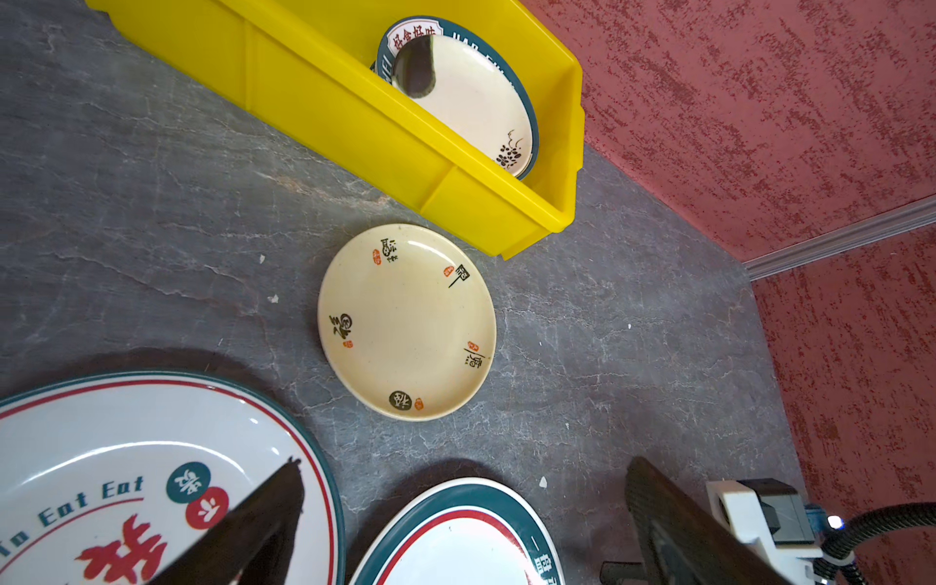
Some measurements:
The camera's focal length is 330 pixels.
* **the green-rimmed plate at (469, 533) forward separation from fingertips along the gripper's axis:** 8.2 cm.
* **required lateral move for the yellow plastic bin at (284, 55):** Left.
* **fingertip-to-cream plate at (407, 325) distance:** 18.7 cm.
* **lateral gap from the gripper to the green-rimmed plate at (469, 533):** Right by 0.5 cm.
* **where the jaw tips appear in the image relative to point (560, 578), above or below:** Above.
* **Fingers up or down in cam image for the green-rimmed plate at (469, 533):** Down.
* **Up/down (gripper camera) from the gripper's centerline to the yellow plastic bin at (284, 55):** Up.
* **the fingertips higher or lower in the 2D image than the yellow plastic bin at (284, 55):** Lower.
